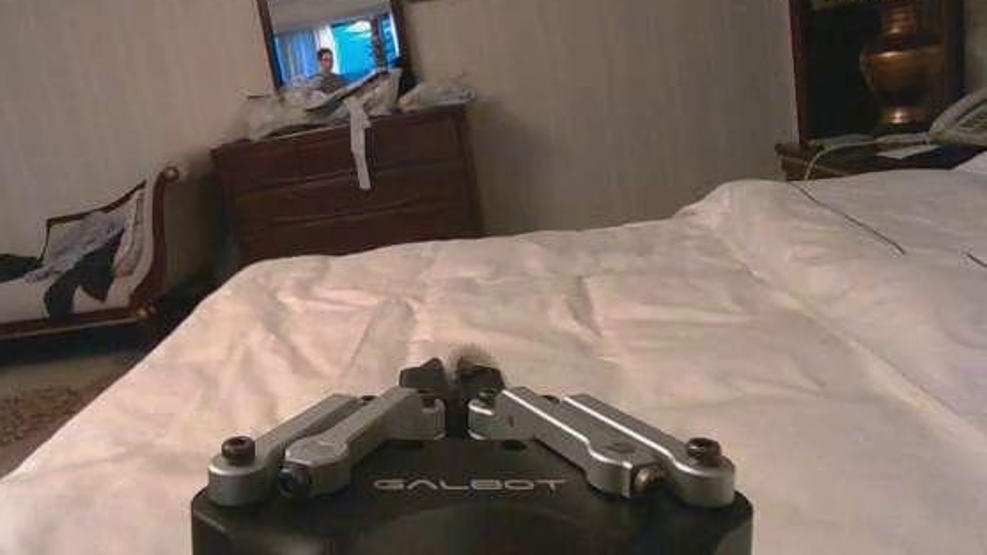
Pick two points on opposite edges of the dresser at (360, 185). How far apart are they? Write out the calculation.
Physical size ≈ 114.8 cm
Opposite edges: (225, 204), (471, 170)
Size in the image = sqrt((471 - 225)^2 + (204 - 170)^2) = 248 px
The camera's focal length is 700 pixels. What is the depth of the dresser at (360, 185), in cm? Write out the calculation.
Depth = focal length * physical size / size in the image = 700 * 114.8 / 248 = 324.0 cm
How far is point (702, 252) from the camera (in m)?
1.303
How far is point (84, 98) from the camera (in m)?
3.720
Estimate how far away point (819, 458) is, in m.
0.603
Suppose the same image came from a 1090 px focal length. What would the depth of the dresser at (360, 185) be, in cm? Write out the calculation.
Depth = focal length * physical size / size in the image = 1090 * 114.8 / 248 = 504.6 cm
